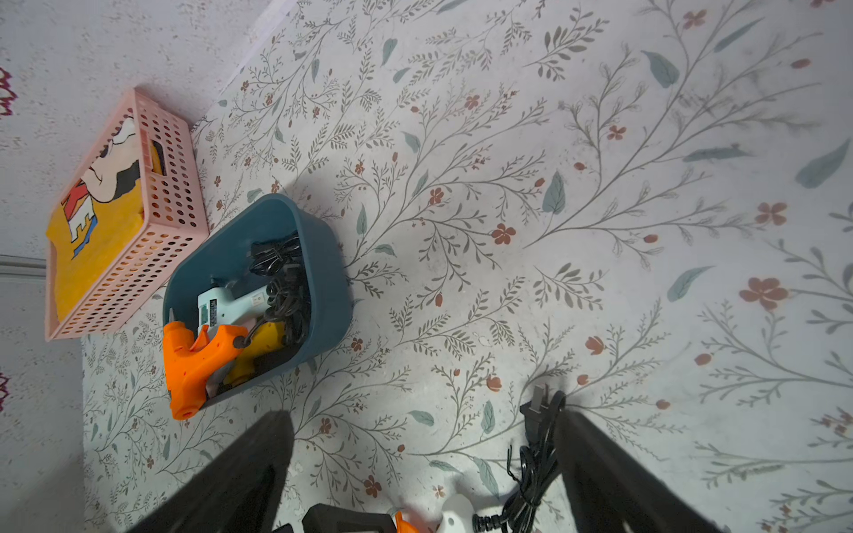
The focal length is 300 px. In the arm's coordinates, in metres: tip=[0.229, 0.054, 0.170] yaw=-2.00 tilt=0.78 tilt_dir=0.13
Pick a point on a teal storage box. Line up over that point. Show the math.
Teal storage box: pixel (323, 258)
Where the gripper would land: (520, 362)
Offset right in the picture ~ -0.174 m
Offset up in the picture ~ 0.085 m
Picture right, in the arm's axes = (cos(yaw), sin(yaw)) = (cos(-2.00), sin(-2.00)) = (-0.416, -0.909)
Picture up, in the arm's axes = (-sin(yaw), cos(yaw)) = (0.909, -0.416)
Move = offset right * picture right + offset up * picture up = -0.174 * (-0.416, -0.909) + 0.085 * (0.909, -0.416) = (0.150, 0.123) m
New position = tip + move = (0.229, 0.054) + (0.150, 0.123) = (0.379, 0.177) m
Distance to move = sqrt(0.150**2 + 0.123**2) = 0.194 m
Already lined up (within 0.02 m)? 0.194 >= 0.02, so no
